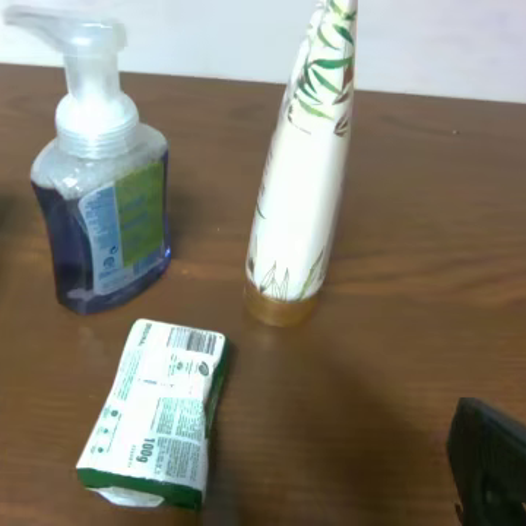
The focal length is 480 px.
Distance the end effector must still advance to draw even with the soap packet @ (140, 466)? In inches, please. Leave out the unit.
2.9
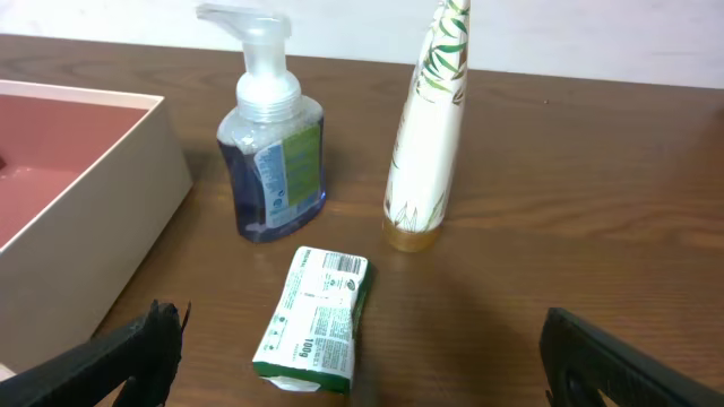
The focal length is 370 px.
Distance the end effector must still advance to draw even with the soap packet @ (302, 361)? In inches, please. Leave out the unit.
2.9
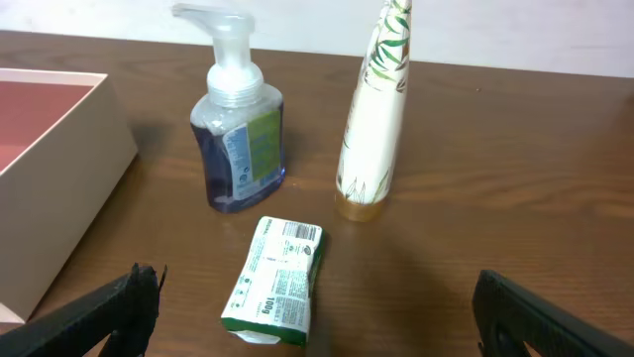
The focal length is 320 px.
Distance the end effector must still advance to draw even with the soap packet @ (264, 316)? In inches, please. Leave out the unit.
2.9
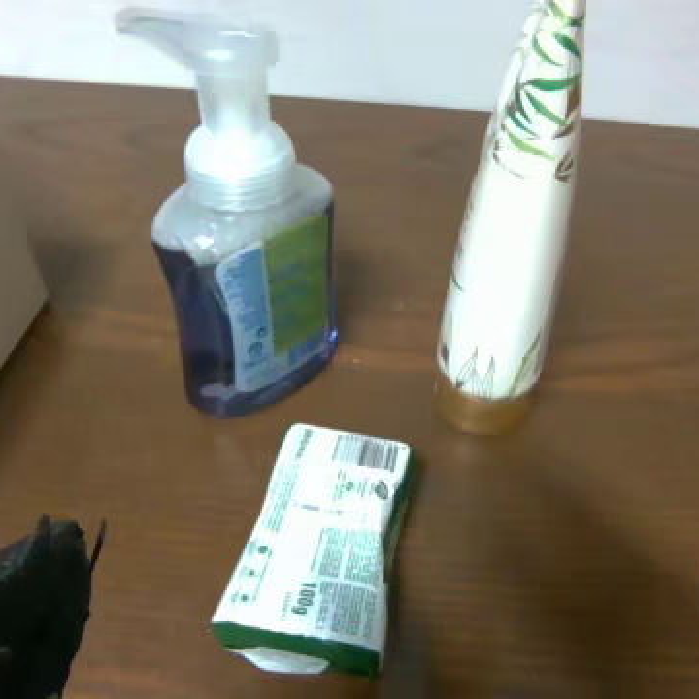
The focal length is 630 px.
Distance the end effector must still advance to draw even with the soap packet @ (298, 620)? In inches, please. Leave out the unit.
2.9
